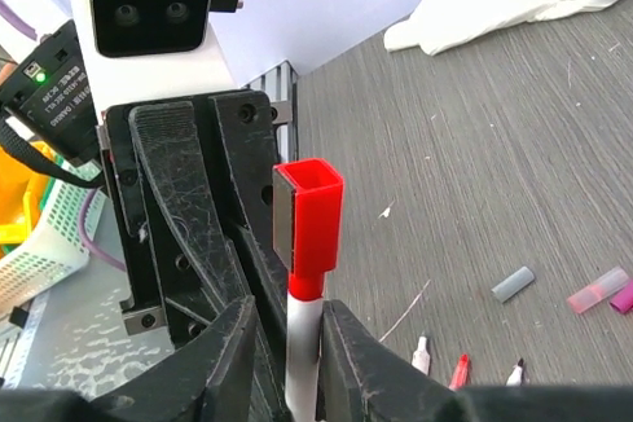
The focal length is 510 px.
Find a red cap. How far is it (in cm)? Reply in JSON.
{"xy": [308, 189], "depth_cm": 10.4}
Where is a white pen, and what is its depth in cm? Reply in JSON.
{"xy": [518, 369], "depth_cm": 33.8}
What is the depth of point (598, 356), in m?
0.32
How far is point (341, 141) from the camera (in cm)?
59.7
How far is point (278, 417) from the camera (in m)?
0.15
